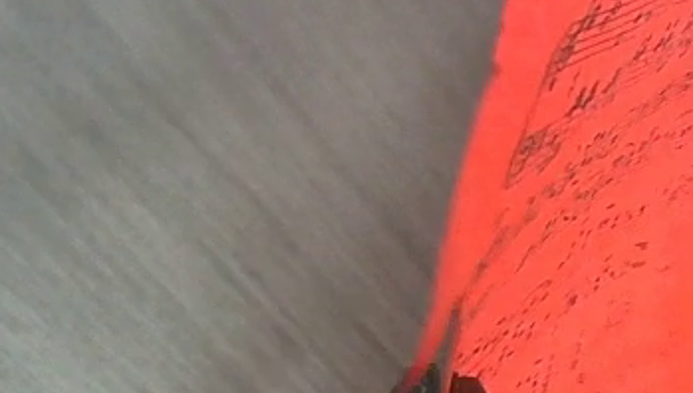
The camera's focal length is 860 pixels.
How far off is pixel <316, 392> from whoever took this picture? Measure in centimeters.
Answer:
24.6
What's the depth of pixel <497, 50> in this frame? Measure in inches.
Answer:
9.9
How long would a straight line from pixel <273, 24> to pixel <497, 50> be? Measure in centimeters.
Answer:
6.4
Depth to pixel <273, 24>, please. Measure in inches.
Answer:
9.4
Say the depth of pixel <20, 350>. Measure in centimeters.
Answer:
22.6
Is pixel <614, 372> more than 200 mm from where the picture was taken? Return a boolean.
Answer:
true
